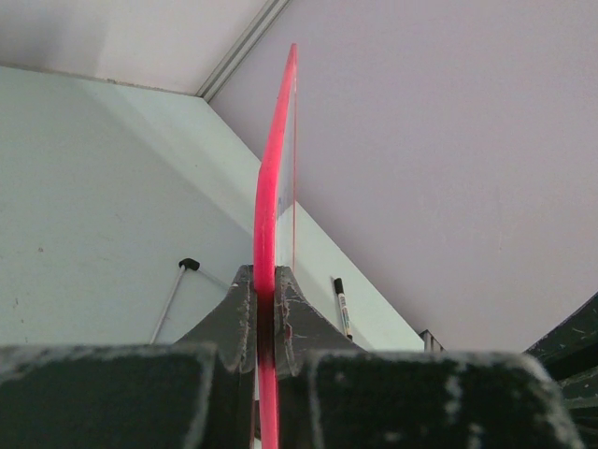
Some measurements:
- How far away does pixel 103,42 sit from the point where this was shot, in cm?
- approximately 57.9 centimetres
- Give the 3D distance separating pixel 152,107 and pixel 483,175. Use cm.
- approximately 62.5 centimetres
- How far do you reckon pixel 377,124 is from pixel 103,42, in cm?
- approximately 51.8 centimetres
